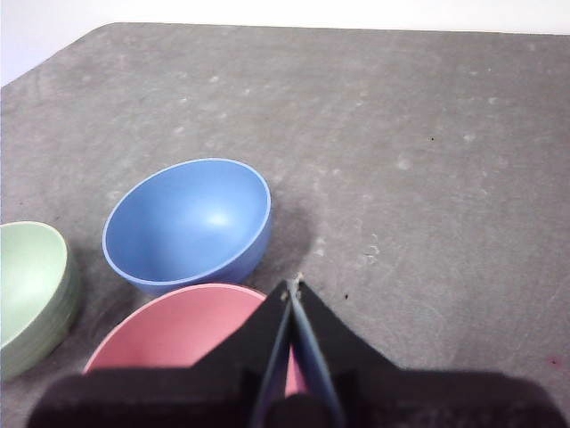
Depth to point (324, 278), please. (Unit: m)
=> About 0.377 metres.
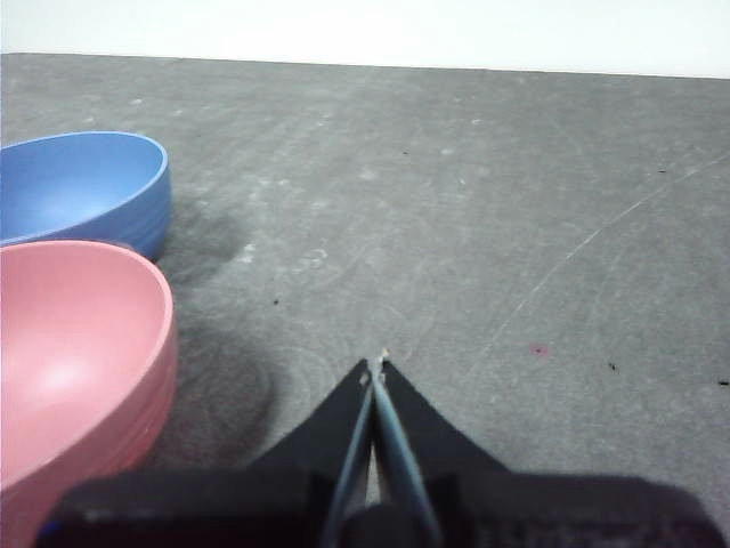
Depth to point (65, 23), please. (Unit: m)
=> About 0.873 metres.
